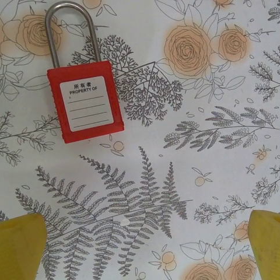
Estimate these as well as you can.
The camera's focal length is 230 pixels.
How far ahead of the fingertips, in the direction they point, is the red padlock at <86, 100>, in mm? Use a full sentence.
The fingertips would draw level with the red padlock at <86, 100> after a forward move of 66 mm.
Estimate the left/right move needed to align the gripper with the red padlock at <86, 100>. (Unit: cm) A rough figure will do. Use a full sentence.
The side offset from the fingertips to the red padlock at <86, 100> works out to 4 cm left.
